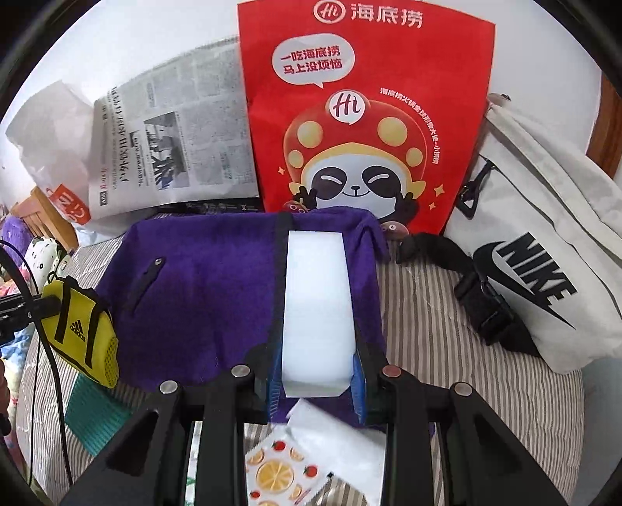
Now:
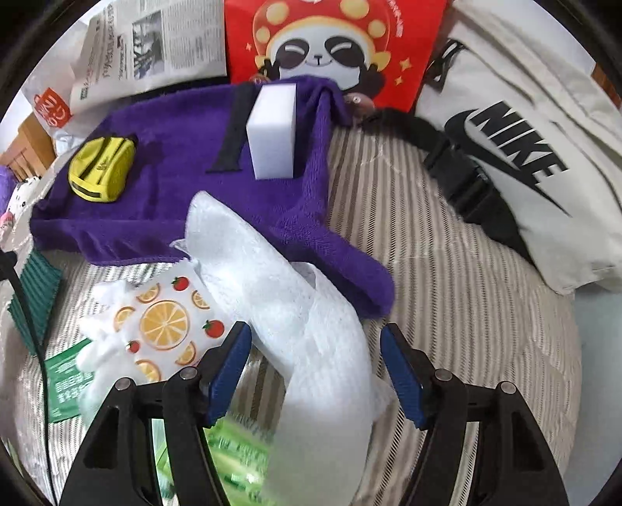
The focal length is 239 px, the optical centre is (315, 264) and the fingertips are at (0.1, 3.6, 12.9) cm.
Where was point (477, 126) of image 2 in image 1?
[503, 257]
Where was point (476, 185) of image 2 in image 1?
[500, 316]
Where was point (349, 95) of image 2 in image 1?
[385, 223]
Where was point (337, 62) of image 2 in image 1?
[374, 193]
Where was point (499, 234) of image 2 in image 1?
[515, 348]
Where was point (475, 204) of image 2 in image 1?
[498, 331]
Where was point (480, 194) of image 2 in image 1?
[503, 324]
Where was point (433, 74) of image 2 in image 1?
[464, 198]
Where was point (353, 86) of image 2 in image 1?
[388, 215]
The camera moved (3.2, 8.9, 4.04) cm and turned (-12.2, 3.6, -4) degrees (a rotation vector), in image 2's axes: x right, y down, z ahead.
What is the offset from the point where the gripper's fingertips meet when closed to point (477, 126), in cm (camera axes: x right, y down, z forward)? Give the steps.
Same point in image 1: (503, 257)
Lens distortion: too large to triangulate
Estimated depth ≈ 15.2 cm
Right of the camera ≈ 14.6 cm
Down from the camera ≈ -12.5 cm
From the fingertips = (right, down, depth) − fingertips = (14.6, -12.5, 15.2) − (0.1, 3.6, 12.9) = (14.5, -16.1, 2.3) cm
Would closing now pinch that exact spot? no
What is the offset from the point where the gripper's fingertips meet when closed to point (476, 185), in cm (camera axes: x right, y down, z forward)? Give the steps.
Same point in image 1: (500, 316)
Lens distortion: too large to triangulate
Estimated depth ≈ 15.5 cm
Right of the camera ≈ 13.1 cm
Down from the camera ≈ -6.5 cm
From the fingertips = (right, down, depth) − fingertips = (13.1, -6.5, 15.5) − (0.1, 3.6, 12.9) = (13.0, -10.1, 2.6) cm
Would closing now pinch that exact spot? no
